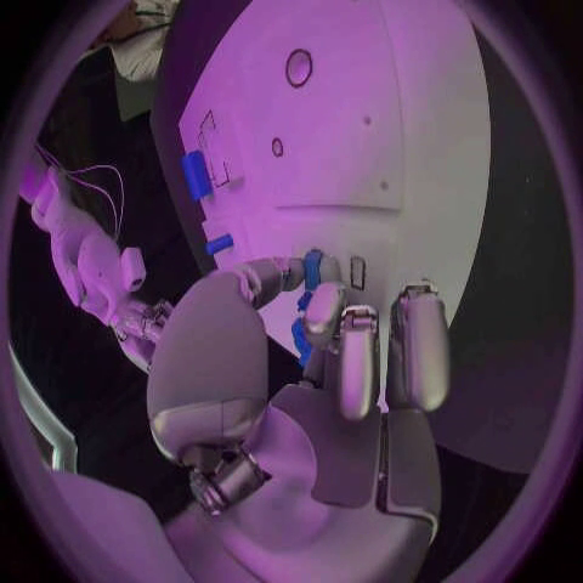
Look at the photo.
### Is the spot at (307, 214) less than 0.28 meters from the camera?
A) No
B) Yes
B

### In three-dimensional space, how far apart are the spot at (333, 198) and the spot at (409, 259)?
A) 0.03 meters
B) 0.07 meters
B

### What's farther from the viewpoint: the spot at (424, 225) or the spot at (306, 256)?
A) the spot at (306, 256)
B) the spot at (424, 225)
A

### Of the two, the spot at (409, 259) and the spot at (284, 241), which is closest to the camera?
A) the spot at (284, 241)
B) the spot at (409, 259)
B

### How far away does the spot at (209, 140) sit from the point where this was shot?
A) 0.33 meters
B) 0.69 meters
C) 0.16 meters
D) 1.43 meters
C

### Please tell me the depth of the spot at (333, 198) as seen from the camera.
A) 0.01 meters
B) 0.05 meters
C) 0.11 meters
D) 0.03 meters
C

